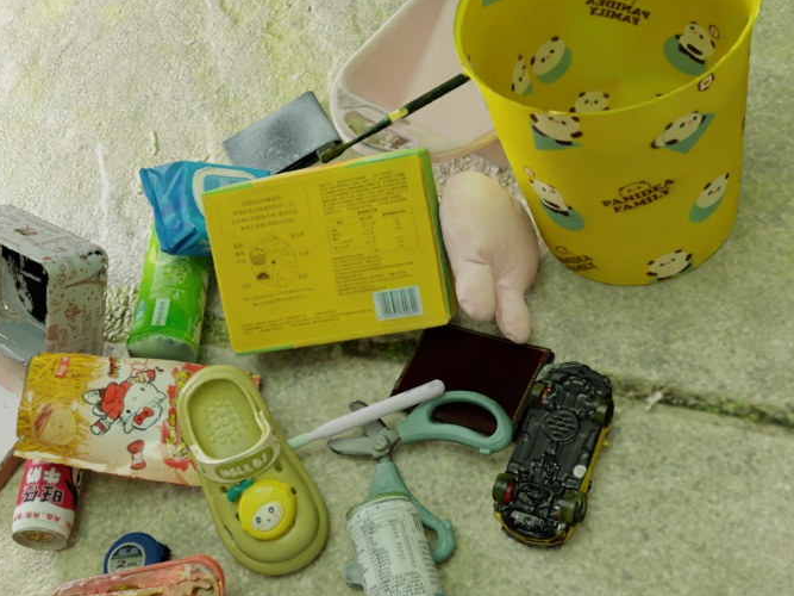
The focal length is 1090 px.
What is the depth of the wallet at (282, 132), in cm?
121.0
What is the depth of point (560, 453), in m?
0.856
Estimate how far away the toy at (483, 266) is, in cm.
96.7
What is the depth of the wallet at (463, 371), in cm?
95.6
